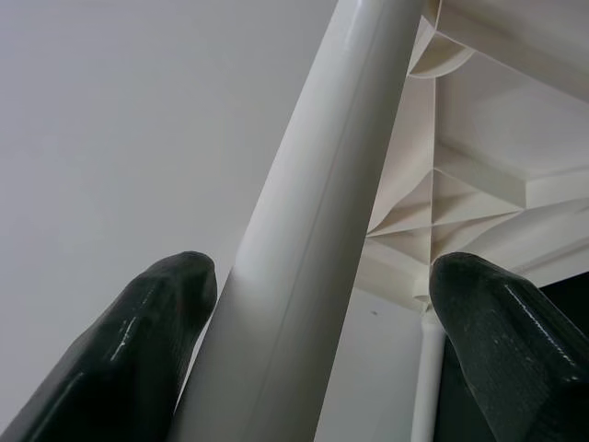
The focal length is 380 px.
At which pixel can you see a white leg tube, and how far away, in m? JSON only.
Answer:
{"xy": [322, 211], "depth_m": 0.091}

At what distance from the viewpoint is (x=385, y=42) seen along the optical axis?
0.120m

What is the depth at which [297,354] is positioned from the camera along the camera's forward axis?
2.96 inches

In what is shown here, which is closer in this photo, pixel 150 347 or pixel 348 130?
pixel 150 347

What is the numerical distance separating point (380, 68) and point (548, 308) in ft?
0.269

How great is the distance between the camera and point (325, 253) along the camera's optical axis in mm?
87

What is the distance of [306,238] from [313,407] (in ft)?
0.117

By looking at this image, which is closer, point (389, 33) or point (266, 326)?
point (266, 326)

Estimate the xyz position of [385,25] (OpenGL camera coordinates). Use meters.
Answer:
(0.028, 0.064, -0.122)

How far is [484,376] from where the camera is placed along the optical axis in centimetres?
7.7

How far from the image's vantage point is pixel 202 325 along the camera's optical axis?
88mm

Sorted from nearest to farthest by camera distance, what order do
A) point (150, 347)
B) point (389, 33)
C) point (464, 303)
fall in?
1. point (150, 347)
2. point (464, 303)
3. point (389, 33)

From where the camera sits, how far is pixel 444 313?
9.4 centimetres

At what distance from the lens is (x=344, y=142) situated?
0.332 feet

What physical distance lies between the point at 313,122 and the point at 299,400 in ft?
0.233

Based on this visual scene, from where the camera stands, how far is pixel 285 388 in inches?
2.84

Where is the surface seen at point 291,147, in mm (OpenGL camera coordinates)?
(-2, 20, -105)

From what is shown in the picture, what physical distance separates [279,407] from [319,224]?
0.040 m
